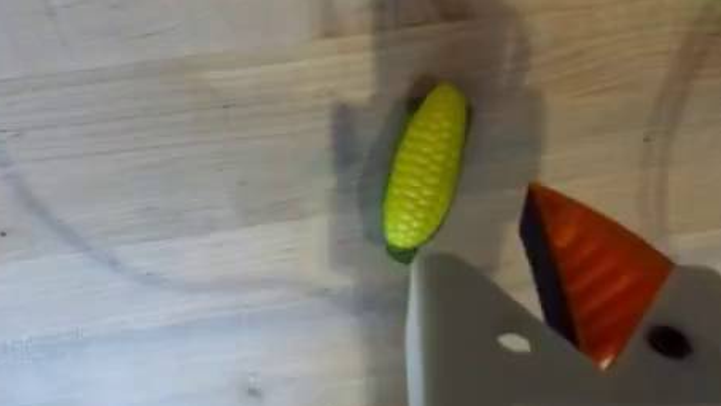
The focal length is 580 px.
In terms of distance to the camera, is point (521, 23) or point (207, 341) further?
point (207, 341)

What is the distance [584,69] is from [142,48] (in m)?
0.222

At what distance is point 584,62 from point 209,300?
0.235 metres

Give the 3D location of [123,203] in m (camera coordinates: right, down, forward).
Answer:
(-0.120, 0.000, 0.299)

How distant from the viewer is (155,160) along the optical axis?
29.5 cm

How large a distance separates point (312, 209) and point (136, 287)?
10.1 cm

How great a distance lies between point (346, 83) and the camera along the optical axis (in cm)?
29.4

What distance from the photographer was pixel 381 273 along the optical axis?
317mm

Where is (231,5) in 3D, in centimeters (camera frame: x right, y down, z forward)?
(-6.2, -9.5, 28.2)

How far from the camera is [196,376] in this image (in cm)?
32.2

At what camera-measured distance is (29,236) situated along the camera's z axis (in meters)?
0.299

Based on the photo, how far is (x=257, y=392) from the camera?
0.327 metres

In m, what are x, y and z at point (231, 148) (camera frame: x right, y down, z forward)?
(-0.065, -0.027, 0.297)

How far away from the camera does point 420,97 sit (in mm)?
297

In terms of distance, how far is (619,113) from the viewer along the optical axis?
12.05 inches

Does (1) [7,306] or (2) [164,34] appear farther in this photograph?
(1) [7,306]

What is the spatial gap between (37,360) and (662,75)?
0.365 metres

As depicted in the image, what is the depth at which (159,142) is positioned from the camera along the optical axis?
11.57 inches

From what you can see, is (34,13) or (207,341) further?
(207,341)

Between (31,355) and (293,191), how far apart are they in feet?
0.540

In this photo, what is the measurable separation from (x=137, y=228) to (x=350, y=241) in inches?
4.32
